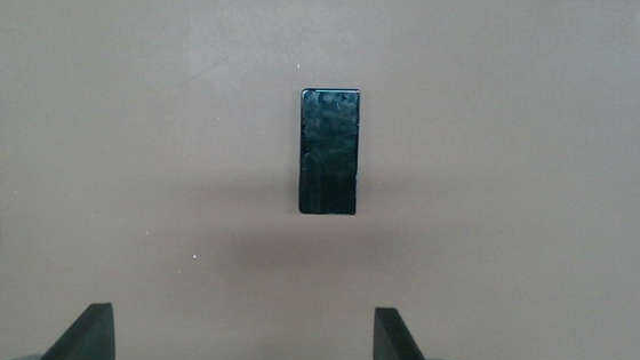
**Question:** Where along the depth axis is the phone seen at x=332, y=111, counting from the camera? No need to be exact. Answer in a sentence.
**Answer:** It's roughly 54 centimetres from the lens.

**Question:** Need to align with the phone seen at x=332, y=111: what's my horizontal and vertical correction? No need to be exact. Tell me briefly.
**Answer:** About 8 centimetres to the right and 7 centimetres up.

